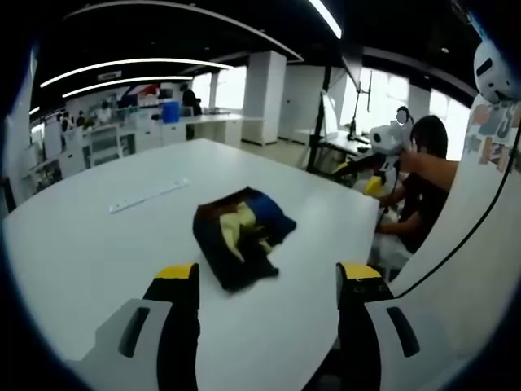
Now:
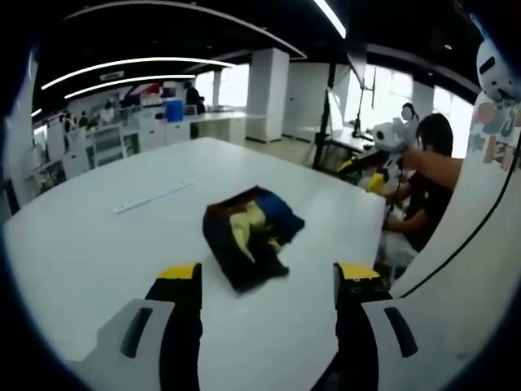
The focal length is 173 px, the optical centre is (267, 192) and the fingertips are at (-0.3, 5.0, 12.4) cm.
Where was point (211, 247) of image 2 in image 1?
[200, 247]
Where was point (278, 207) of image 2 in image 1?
[269, 208]
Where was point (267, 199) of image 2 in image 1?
[258, 200]
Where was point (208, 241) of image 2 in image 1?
[198, 241]
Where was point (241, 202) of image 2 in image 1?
[232, 203]
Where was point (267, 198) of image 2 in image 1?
[258, 199]
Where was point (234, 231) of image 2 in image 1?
[223, 231]
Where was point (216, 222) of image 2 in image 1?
[205, 222]
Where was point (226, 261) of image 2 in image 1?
[216, 260]
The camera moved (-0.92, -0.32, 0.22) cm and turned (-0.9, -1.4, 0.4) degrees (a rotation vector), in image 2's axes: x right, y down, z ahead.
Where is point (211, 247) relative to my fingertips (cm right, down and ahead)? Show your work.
Same point in image 1: (200, 247)
Lens distortion: small
With the camera's turn undone = (200, 247) rotated by (0.9, 1.4, -0.4) degrees = (205, 244)
Shift in x = 205 - 211 = -6 px, too small to triangulate
Depth ~ 26.5 cm
Right of the camera ~ -9.3 cm
Down from the camera ~ 9.1 cm
Offset = (right, down, depth) - fingertips = (-9.3, 9.1, 26.5) - (-0.3, 5.0, 12.4) = (-9.0, 4.1, 14.1) cm
Is that point where the fingertips would close? no
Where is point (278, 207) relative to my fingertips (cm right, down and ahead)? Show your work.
Same point in image 1: (269, 208)
Lens distortion: small
With the camera's turn undone = (269, 208) rotated by (0.9, 1.4, -0.4) degrees = (273, 205)
Shift in x = 273 - 278 = -5 px, too small to triangulate
Depth ~ 34.6 cm
Right of the camera = (x - centre x) * depth / focal length = (278 - 267) * 34.6 / 173 = 2.2 cm
Down from the camera = (y - centre y) * depth / focal length = (207 - 192) * 34.6 / 173 = 3.0 cm
Offset = (right, down, depth) - fingertips = (2.2, 3.0, 34.6) - (-0.3, 5.0, 12.4) = (2.5, -2.0, 22.2) cm
Is that point where the fingertips would close? no
